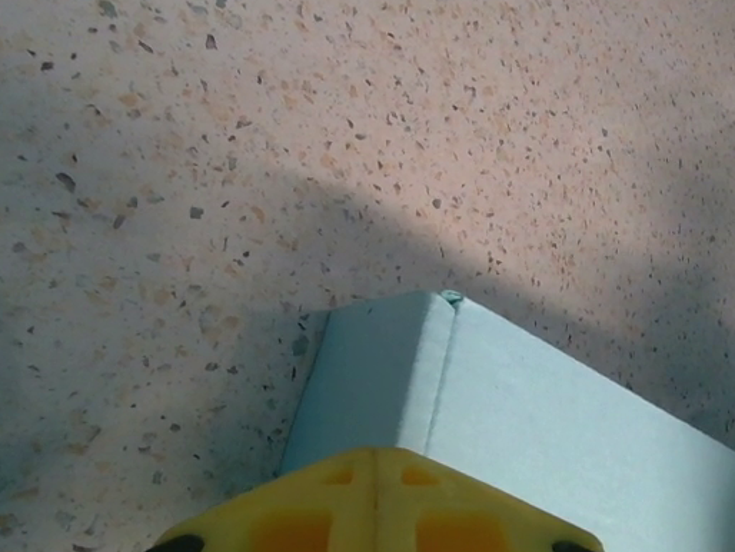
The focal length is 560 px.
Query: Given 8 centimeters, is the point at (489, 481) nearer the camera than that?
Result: Nope
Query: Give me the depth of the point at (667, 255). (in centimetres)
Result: Around 25.7 centimeters
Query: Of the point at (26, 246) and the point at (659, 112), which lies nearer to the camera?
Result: The point at (26, 246)
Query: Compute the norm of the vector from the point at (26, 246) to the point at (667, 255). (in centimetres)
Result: Around 25.5 centimeters
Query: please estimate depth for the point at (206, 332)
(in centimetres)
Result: Around 12.0 centimeters
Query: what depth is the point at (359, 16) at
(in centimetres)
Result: Around 15.6 centimeters
